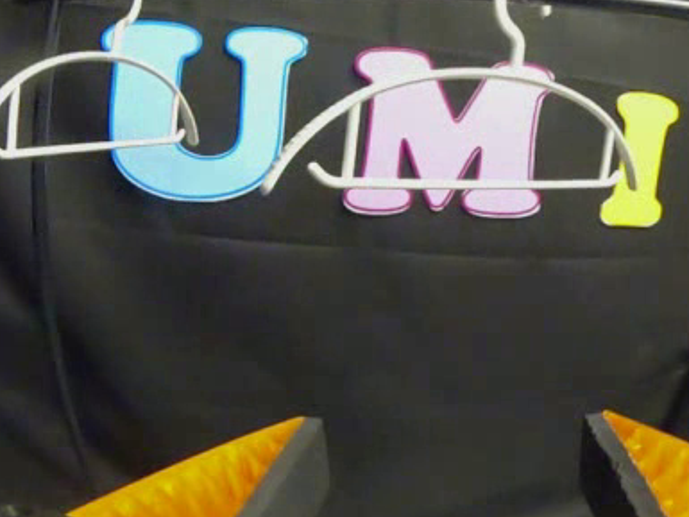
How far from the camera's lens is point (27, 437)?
0.986m

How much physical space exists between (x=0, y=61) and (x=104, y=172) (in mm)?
285

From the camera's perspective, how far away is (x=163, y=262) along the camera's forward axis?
0.901 metres

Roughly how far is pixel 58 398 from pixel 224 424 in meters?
0.325

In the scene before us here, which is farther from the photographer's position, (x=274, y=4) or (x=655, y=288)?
(x=655, y=288)

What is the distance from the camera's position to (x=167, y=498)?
0.380 feet

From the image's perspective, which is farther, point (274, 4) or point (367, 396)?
point (367, 396)

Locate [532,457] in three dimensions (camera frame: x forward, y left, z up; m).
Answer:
(1.091, -0.363, -0.486)

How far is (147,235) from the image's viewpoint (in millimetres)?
886

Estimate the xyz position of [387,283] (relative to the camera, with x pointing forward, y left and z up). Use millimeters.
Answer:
(949, -70, -48)

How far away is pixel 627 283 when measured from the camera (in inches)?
39.74

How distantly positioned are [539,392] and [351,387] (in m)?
0.365

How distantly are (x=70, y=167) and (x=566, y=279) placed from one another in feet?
2.888

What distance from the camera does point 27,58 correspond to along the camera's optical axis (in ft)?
2.566

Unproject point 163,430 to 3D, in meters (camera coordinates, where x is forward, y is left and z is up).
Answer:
(0.986, 0.340, -0.366)

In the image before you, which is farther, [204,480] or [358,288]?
[358,288]

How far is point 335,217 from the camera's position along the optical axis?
90.8 cm

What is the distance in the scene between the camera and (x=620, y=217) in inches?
37.93

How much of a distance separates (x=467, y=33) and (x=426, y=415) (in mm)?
776

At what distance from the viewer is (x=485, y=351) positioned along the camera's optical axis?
100.8 centimetres

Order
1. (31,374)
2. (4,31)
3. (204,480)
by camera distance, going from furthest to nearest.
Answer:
(31,374), (4,31), (204,480)

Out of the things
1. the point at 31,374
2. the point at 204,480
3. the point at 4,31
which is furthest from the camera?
the point at 31,374

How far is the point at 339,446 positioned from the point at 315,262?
0.406m
